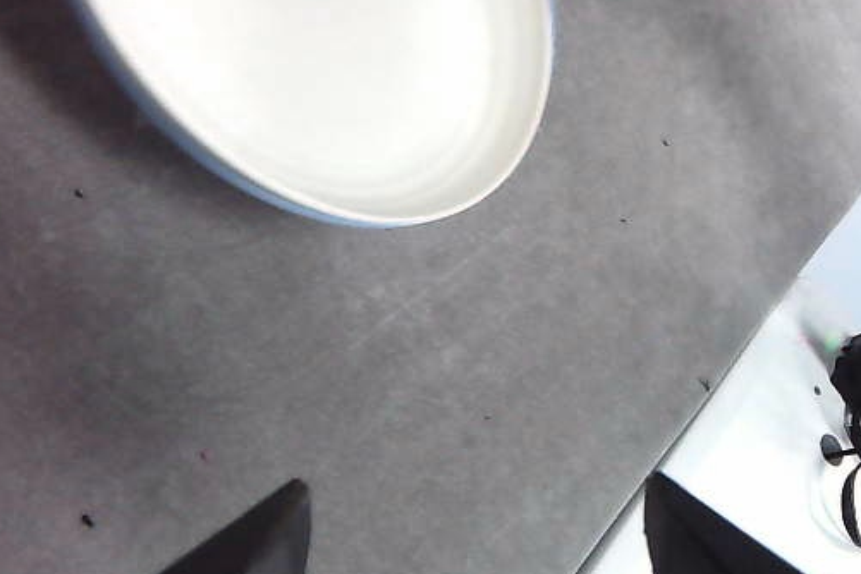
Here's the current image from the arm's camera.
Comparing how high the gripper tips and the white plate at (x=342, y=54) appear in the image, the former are lower.
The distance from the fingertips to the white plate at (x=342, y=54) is 27.5 centimetres.
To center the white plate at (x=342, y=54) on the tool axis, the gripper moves 6.2 centimetres left and 5.7 centimetres up.
